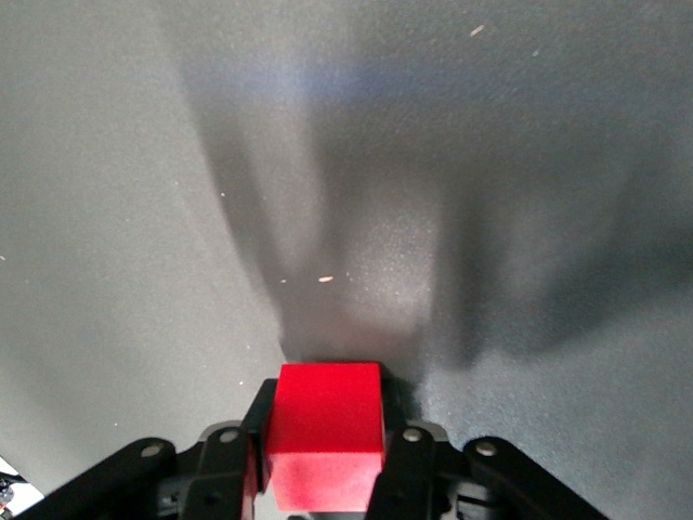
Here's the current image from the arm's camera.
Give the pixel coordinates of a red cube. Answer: 326,434
